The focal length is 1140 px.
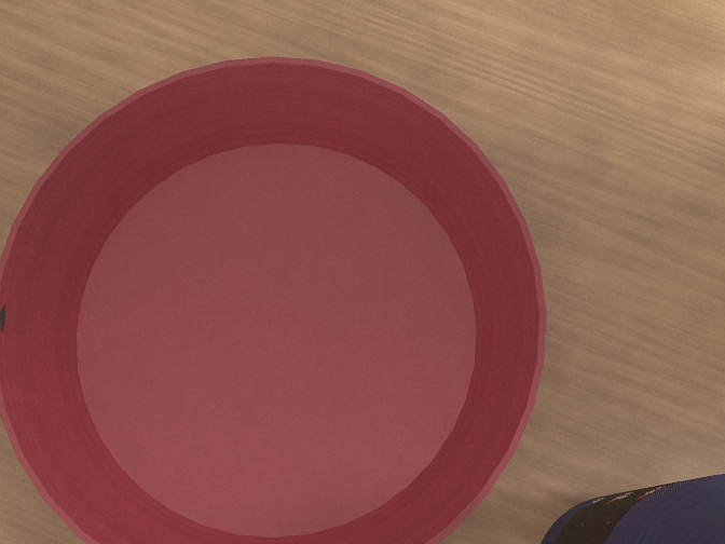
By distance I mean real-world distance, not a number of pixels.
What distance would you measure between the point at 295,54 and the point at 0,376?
210mm

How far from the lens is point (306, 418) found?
0.521m

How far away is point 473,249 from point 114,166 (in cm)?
17.0

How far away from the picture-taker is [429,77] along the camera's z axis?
0.562 m

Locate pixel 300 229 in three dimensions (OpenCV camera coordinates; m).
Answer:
(-0.030, -0.020, 0.541)

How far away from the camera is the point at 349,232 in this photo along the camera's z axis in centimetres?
54.1

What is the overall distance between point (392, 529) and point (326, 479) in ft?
0.137

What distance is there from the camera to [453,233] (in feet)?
1.758

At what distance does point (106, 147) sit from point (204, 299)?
0.272ft

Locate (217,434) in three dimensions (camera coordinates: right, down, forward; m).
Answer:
(-0.066, 0.074, 0.520)

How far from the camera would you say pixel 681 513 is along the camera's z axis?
32.0 centimetres

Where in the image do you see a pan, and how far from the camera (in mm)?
[262, 315], 532 mm

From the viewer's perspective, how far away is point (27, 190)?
55.2cm

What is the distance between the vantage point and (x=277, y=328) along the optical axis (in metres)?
0.531

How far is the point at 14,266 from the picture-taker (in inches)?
19.74
